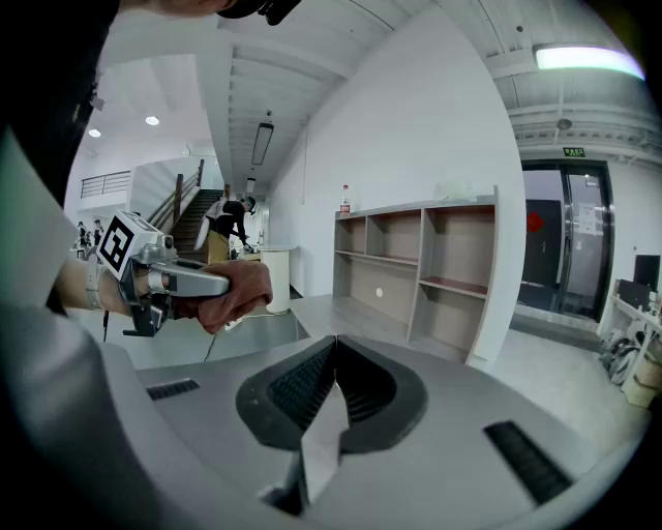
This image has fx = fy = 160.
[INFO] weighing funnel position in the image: No weighing funnel visible
[INFO] the spot at pixel [398, 129] z-depth: 70 centimeters
[INFO] the cloth distance to camera: 18 centimeters
[INFO] shelf pixel: [424, 270]
